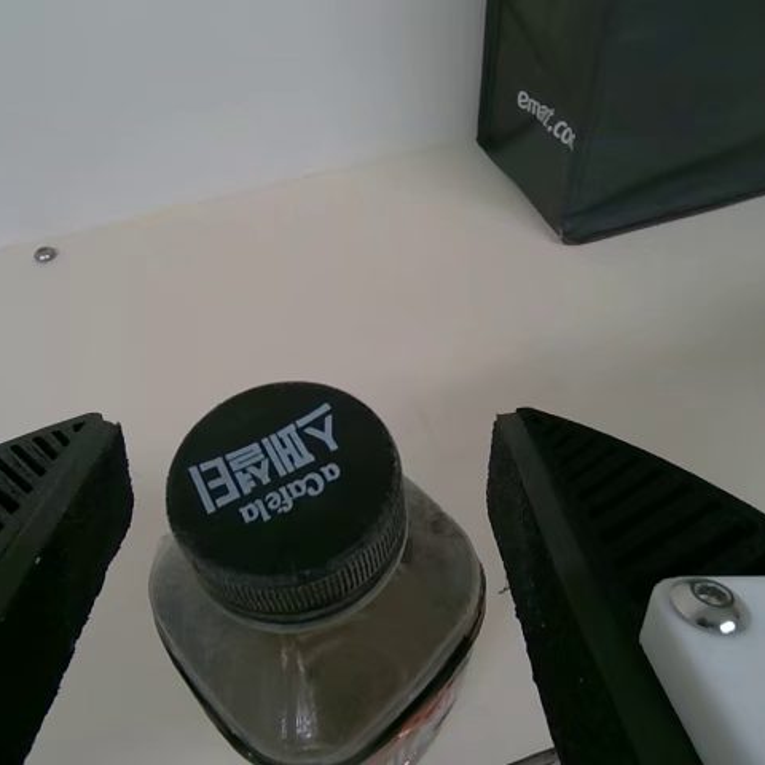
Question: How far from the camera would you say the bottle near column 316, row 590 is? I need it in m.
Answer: Around 0.094 metres

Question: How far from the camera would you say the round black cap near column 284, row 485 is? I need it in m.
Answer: Around 0.099 metres

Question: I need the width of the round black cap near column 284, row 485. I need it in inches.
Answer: Around 1.4 inches

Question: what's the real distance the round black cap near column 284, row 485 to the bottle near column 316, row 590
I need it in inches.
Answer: Around 0.7 inches

